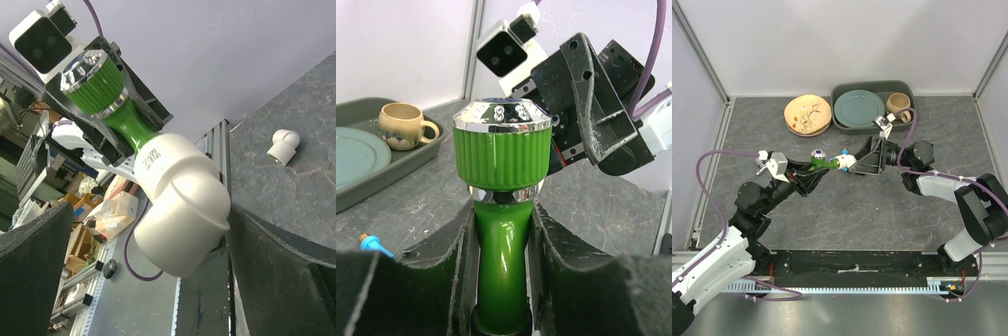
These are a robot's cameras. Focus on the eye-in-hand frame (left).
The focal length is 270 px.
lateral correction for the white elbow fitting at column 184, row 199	Right
